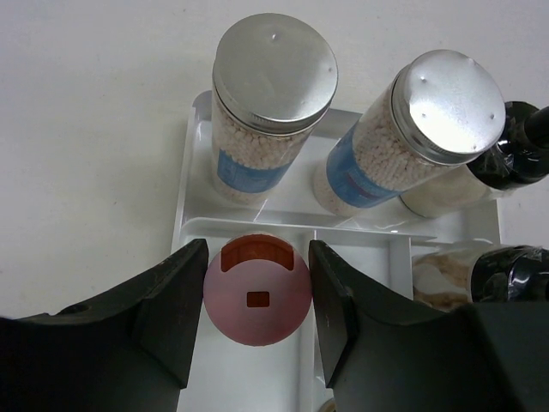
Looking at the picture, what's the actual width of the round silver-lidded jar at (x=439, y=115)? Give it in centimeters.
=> approx. 5.4 cm
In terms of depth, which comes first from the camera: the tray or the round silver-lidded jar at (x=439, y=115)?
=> the round silver-lidded jar
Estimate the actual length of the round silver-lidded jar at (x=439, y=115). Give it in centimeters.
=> approx. 15.1 cm
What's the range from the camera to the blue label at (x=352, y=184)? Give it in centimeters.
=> approx. 23.6 cm
